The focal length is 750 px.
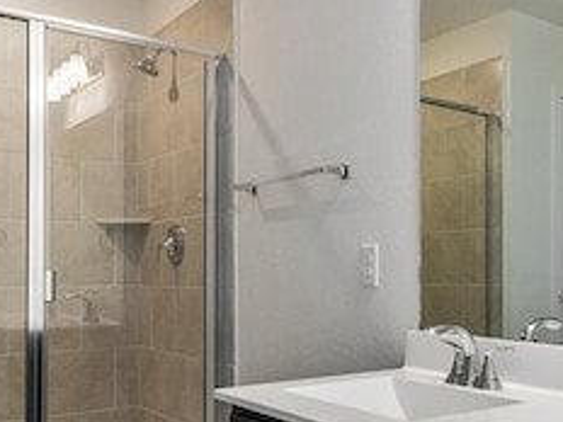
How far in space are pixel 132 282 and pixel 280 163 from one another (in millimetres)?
794

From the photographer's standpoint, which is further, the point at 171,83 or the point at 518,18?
the point at 171,83

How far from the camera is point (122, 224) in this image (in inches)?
120

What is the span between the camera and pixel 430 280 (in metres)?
1.96

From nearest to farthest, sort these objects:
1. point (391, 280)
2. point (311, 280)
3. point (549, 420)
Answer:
point (549, 420)
point (391, 280)
point (311, 280)

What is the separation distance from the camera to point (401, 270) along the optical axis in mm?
2054

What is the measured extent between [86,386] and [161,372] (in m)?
0.28

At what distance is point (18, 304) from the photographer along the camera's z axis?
2.84m

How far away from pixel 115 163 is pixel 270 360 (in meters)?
0.97

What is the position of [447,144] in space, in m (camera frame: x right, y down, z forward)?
(0.43, -0.17, 1.93)

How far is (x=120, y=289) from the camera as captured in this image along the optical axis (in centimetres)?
302

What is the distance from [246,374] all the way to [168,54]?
4.15ft

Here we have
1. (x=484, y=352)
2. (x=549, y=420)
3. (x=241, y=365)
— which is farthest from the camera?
(x=241, y=365)

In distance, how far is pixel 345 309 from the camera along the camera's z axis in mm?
2277

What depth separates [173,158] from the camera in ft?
10.3

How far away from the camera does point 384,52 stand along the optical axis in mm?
2166

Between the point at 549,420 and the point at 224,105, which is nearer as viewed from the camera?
the point at 549,420

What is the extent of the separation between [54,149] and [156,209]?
0.42 meters

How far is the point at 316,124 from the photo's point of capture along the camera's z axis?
2.49 meters

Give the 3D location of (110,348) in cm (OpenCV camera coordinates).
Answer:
(-63, 54, 304)

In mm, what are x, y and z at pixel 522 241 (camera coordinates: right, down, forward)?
(560, 68, 1685)

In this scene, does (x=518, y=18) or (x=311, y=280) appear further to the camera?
(x=311, y=280)

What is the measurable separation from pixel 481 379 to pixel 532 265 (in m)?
0.29
